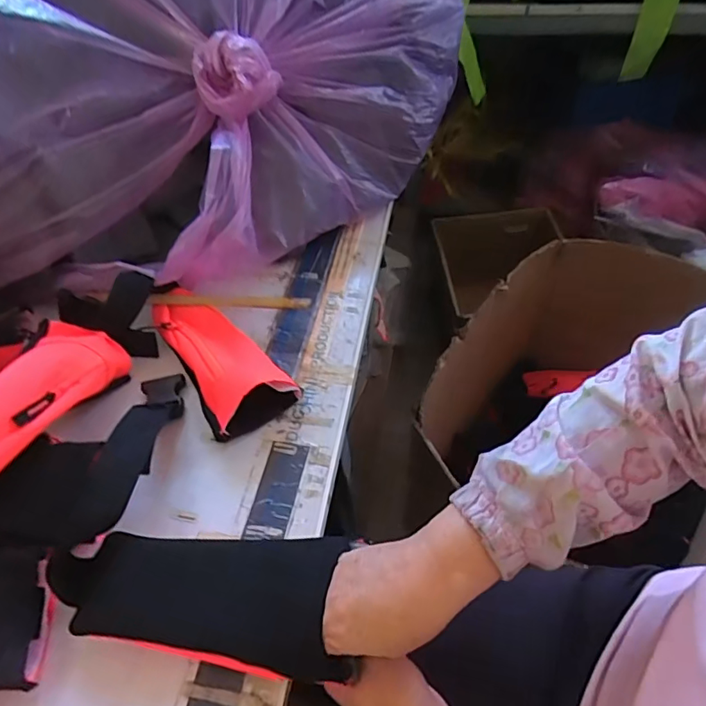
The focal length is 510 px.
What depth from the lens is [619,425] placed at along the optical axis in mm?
326

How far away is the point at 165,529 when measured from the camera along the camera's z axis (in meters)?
0.482

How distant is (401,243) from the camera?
1457mm

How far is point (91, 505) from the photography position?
45.4 cm

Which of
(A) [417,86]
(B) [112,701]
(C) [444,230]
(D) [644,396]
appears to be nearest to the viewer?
(D) [644,396]

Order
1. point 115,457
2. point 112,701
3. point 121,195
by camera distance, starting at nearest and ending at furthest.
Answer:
point 112,701 < point 115,457 < point 121,195

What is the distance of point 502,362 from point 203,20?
0.889 m

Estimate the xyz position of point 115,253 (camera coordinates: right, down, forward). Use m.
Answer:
(-0.313, -0.132, 0.672)

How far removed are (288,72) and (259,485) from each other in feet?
1.593

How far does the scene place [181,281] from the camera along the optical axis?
62.6 centimetres

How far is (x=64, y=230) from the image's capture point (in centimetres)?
61.0

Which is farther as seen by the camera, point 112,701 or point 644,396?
point 112,701

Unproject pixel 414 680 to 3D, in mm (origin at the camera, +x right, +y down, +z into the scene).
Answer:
(45, 238, 376)

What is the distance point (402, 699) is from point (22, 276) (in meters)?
0.601

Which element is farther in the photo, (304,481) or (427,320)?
(427,320)

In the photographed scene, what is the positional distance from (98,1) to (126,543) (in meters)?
0.634

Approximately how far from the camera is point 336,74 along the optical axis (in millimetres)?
649

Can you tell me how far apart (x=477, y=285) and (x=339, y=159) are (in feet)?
3.345

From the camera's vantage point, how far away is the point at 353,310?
0.630m

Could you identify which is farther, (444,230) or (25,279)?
(444,230)

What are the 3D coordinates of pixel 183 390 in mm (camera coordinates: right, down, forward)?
(-191, 42, 577)

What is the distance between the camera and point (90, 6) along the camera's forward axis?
632mm

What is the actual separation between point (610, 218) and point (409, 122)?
0.724 meters
